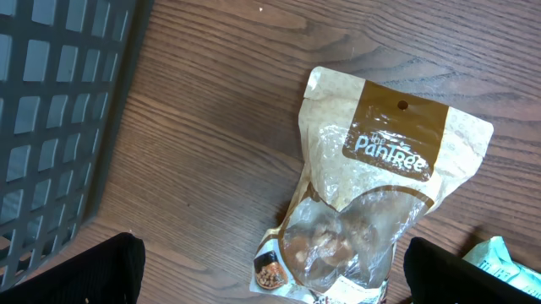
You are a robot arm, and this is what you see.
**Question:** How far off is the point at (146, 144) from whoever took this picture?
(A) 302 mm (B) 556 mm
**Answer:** A

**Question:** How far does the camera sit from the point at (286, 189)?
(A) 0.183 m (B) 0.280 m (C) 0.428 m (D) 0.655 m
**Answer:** B

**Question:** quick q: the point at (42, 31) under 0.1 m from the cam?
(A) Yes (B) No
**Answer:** B

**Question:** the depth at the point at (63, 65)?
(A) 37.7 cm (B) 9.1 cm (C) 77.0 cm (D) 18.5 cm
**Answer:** D

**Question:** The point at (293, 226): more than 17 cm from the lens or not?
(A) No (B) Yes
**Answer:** B

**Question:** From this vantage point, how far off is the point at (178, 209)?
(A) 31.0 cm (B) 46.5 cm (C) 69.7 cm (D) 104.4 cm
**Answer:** A

